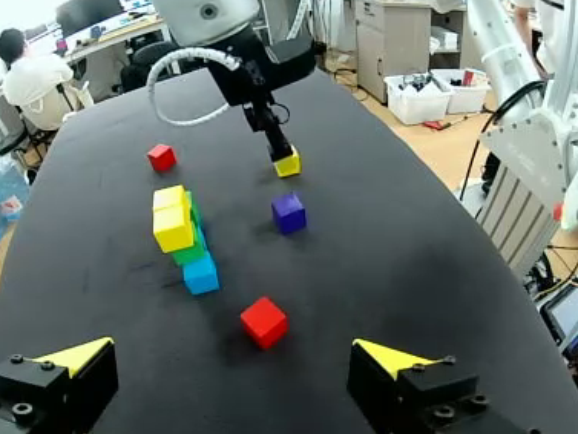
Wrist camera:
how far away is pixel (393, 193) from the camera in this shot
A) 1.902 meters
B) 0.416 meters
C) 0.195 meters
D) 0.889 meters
B
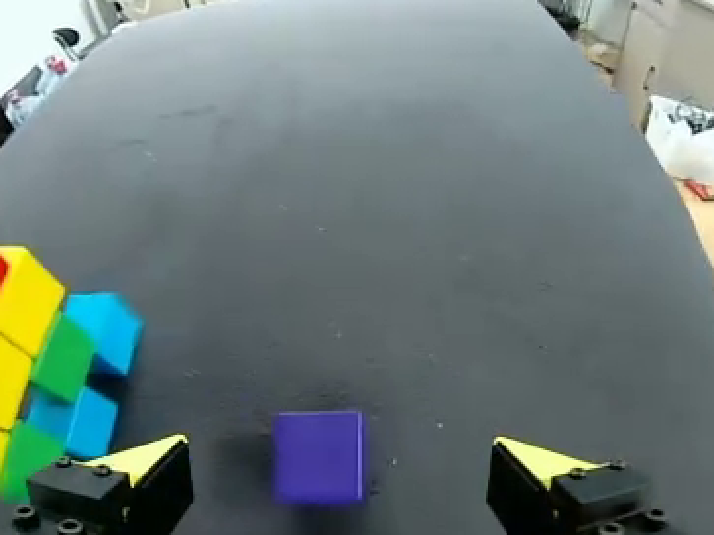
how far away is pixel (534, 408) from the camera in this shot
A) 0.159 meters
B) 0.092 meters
A
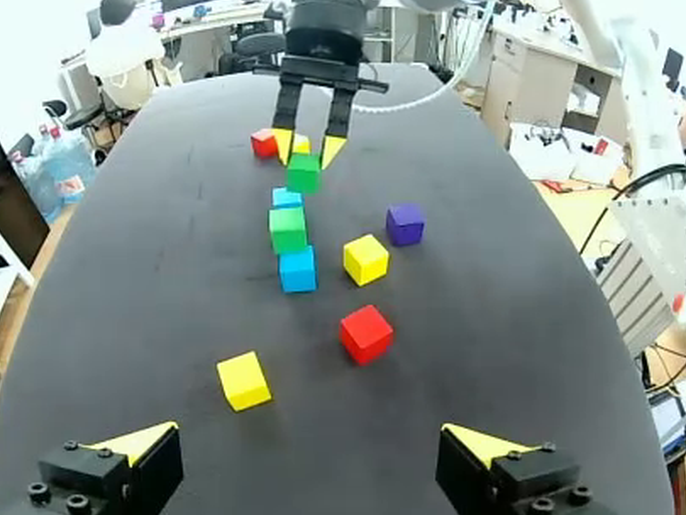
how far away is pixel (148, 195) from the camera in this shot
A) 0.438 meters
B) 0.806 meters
A
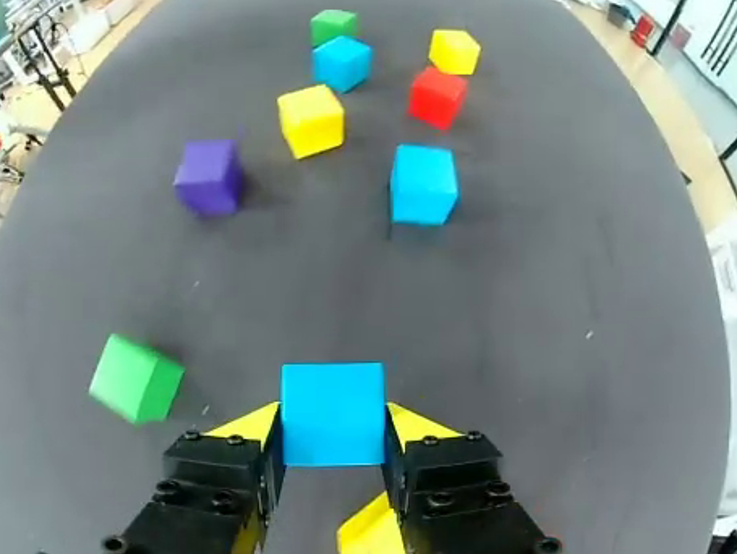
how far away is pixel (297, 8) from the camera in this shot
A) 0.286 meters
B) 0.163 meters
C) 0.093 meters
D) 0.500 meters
A
